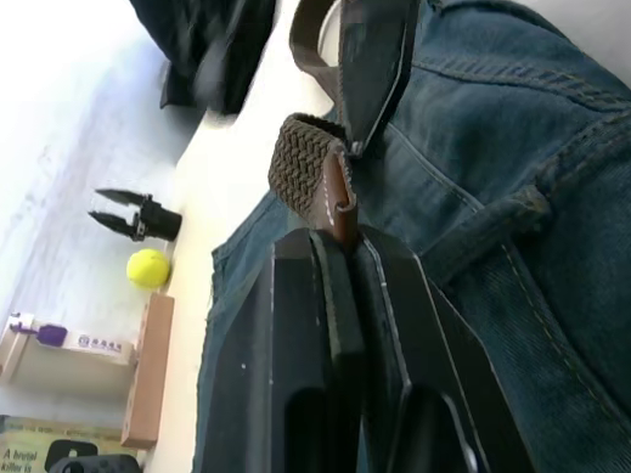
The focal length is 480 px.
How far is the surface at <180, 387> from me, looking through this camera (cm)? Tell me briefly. Close to 50.2 centimetres.
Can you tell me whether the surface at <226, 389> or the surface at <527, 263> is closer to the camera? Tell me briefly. The surface at <226, 389> sits closer.
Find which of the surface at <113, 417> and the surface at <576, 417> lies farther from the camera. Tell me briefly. The surface at <113, 417> is further away.
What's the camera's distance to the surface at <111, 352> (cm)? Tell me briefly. Looks like 57.3 centimetres.
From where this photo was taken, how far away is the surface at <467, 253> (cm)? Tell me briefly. It's roughly 17.4 centimetres from the lens.
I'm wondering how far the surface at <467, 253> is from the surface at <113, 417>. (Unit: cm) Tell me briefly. My estimate is 55.6 centimetres.
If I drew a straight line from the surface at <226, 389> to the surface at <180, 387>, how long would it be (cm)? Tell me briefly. About 48.2 centimetres, straight-line.
